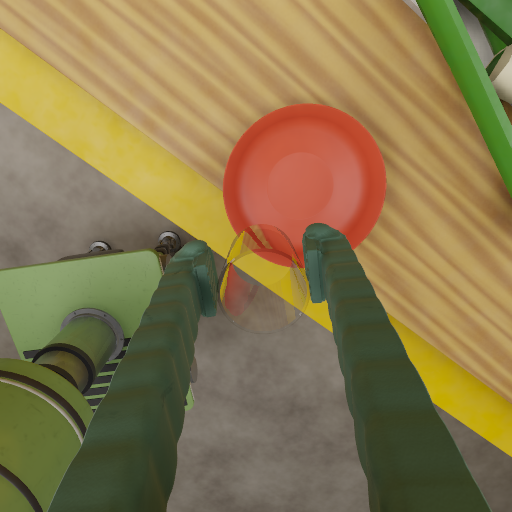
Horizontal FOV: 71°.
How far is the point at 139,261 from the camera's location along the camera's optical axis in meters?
1.041

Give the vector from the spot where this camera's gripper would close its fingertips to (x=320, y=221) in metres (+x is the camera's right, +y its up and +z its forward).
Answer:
(0.113, 0.067, 0.404)

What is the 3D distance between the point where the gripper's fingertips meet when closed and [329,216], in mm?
427

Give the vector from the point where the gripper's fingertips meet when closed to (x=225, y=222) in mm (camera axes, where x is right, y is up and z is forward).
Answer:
(-63, 72, 478)

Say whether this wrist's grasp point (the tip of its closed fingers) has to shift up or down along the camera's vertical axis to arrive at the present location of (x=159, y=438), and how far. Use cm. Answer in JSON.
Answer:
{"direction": "down", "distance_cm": 4.3}

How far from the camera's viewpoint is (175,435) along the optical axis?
4.44 inches

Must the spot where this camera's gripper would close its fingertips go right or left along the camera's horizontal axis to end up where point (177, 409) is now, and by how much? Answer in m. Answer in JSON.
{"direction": "left", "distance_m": 0.028}

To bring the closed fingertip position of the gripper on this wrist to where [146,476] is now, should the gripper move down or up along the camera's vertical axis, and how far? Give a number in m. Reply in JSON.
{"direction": "down", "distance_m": 0.045}

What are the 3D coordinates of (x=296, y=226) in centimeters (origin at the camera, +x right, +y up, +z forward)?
(7.3, 5.3, 64.1)

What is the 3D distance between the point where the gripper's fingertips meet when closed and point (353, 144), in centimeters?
42.4

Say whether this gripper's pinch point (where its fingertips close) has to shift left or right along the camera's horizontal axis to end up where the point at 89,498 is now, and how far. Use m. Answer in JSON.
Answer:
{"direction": "left", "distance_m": 0.036}

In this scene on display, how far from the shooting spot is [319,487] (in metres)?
2.014

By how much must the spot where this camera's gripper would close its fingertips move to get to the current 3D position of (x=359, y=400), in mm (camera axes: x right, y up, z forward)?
(24, -31, -143)

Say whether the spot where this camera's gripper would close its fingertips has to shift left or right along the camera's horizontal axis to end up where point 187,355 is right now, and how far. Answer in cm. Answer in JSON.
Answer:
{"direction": "left", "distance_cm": 3.1}

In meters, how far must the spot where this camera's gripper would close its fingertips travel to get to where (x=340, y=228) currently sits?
0.427

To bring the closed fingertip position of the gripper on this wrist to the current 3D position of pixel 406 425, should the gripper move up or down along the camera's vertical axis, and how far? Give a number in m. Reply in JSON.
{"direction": "down", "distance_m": 0.032}

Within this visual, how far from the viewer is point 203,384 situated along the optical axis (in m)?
1.796

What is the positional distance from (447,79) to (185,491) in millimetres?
2294

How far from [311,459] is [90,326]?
1.511 m

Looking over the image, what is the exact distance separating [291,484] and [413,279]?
1.818m
